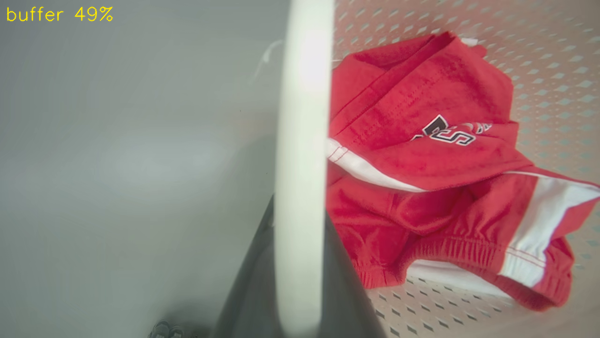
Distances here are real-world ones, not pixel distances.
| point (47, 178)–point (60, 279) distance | 11.3 centimeters |
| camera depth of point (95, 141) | 23.9 centimeters |
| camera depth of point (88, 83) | 23.4 centimeters |
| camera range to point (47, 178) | 23.4 centimeters |
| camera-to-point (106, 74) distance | 23.6 centimeters |
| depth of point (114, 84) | 23.8 centimeters |
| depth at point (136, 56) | 23.8 centimeters |
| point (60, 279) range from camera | 24.2 centimeters |
